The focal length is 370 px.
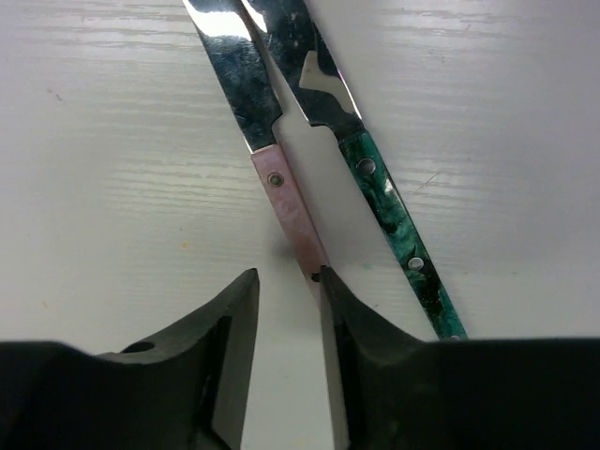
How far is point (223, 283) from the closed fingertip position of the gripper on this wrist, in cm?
4.1

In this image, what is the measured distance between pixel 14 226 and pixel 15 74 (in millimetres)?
70

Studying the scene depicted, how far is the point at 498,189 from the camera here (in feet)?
0.463

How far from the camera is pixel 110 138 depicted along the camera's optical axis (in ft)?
0.477

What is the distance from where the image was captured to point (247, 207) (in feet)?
0.506

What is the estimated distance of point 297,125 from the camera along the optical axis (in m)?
0.134

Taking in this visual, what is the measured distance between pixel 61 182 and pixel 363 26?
136 mm

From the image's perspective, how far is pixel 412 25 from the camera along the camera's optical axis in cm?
11.8

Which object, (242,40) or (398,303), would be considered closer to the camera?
(242,40)

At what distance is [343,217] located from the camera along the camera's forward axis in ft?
0.490

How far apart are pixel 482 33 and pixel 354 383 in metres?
0.120

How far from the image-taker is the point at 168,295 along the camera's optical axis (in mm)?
181

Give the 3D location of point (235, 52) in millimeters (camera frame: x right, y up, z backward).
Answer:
(-22, 58, -123)

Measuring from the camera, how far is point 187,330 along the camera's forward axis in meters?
0.084

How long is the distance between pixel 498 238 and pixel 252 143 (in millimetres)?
106

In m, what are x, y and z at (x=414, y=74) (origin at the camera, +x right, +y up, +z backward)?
(0.038, 0.052, -0.125)

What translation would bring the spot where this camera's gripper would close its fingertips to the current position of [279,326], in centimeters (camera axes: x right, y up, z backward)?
(-0.6, -3.0, -3.4)

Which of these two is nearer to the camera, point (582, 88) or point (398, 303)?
point (582, 88)

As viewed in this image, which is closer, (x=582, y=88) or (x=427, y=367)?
(x=427, y=367)

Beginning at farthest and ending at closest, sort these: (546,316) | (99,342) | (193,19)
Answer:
(99,342) → (546,316) → (193,19)

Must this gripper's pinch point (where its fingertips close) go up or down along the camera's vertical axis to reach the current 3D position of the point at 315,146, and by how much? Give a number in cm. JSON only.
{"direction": "up", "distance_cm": 4.9}

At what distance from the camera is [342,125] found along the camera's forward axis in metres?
0.131

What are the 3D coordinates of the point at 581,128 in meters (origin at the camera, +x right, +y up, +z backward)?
(0.098, 0.035, -0.129)

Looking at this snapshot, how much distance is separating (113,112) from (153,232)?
5.2cm

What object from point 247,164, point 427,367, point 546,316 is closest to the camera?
point 427,367

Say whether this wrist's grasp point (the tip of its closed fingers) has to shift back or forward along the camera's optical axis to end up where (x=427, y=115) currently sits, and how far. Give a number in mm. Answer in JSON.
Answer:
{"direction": "back", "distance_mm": 18}

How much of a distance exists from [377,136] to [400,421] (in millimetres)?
113
